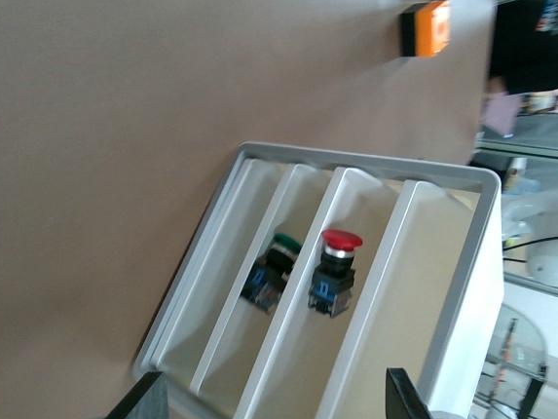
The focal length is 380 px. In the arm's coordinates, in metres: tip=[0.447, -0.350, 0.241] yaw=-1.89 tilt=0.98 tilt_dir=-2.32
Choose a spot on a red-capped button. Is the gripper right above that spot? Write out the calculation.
Red-capped button: at (335, 270)
Going straight down, the gripper lands at: (36, 239)
Offset right in the picture ~ 0.171 m
Offset up in the picture ~ -0.053 m
Picture right, in the arm's axes = (cos(yaw), sin(yaw)) = (cos(-1.89), sin(-1.89)) = (-0.314, -0.949)
Picture up, in the arm's axes = (-sin(yaw), cos(yaw)) = (0.949, -0.314)
Move = offset right * picture right + offset up * picture up = 0.171 * (-0.314, -0.949) + (-0.053) * (0.949, -0.314) = (-0.104, -0.146) m
Goal = tip + move = (0.447, -0.350) + (-0.104, -0.146) = (0.343, -0.496) m
Length of the move = sqrt((-0.104)**2 + (-0.146)**2) = 0.179 m
Lined up (within 0.02 m)? 0.179 >= 0.02, so no
